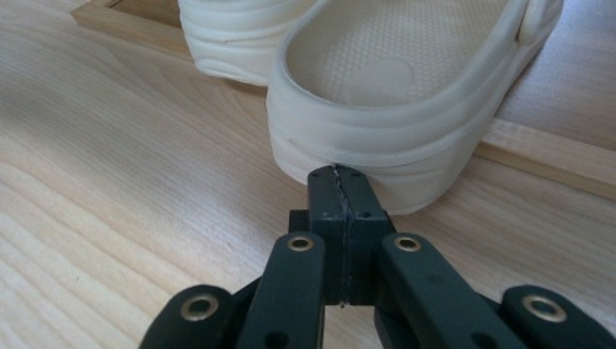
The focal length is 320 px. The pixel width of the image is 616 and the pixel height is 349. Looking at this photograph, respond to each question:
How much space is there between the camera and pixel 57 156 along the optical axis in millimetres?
188

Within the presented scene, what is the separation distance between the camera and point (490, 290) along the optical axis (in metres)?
0.123

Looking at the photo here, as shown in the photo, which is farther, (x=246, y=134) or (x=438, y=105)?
(x=246, y=134)

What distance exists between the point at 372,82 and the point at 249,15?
0.211ft

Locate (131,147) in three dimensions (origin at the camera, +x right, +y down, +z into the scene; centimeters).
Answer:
(-10.4, -1.6, 18.6)

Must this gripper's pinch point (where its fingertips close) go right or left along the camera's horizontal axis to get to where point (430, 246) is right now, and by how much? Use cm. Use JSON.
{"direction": "right", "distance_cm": 1.8}

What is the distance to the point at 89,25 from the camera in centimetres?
26.9

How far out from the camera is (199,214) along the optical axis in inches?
6.12

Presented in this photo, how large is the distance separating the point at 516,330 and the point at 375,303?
32 mm

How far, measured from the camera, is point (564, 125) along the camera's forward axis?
161 mm

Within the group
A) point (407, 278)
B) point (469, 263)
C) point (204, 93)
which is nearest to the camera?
point (407, 278)

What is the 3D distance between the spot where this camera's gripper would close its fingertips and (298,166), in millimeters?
22

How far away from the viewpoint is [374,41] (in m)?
0.162

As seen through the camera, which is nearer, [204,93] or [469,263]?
[469,263]

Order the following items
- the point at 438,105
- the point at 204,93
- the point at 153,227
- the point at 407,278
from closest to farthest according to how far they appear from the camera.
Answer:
1. the point at 407,278
2. the point at 438,105
3. the point at 153,227
4. the point at 204,93

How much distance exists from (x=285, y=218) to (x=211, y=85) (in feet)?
0.378

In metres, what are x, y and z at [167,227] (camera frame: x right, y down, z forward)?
(-0.068, 0.026, 0.153)

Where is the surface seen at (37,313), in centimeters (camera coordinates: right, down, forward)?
(-11.7, 6.0, 13.5)

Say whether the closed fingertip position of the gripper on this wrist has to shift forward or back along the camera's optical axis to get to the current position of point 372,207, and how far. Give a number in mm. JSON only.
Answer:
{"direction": "back", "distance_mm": 33}

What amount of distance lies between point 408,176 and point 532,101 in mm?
117

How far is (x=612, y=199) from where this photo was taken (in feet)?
0.454

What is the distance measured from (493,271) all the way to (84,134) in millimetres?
234

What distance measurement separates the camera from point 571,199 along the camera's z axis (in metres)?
0.140

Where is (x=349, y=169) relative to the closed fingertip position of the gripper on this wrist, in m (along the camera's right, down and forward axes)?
(0.005, -0.008, -0.009)

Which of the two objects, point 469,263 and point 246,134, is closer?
point 469,263

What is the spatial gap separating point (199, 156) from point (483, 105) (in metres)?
0.140

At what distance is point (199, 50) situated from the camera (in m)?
0.167
